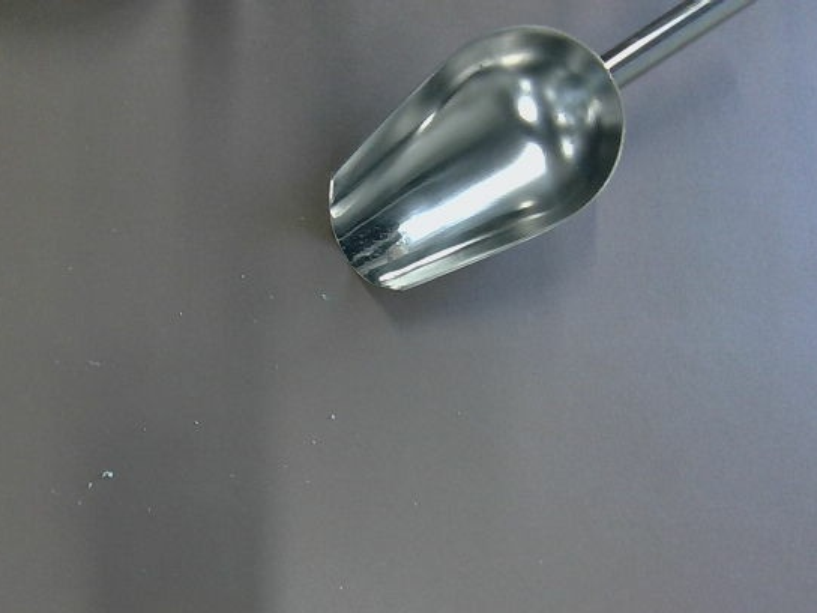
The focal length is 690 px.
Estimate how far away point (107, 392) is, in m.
0.361
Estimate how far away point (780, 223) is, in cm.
36.4
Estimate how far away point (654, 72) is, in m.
0.370
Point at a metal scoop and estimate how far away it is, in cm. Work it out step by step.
Location: (505, 143)
Edges: (470, 43), (601, 186)
Apparent span = √((601 − 470)² + (186 − 43)²) = 194 px
True span ≈ 9.3 cm
Distance = focal length × true span / apparent span = 690 × 9.3 / 194 = 33.1 cm
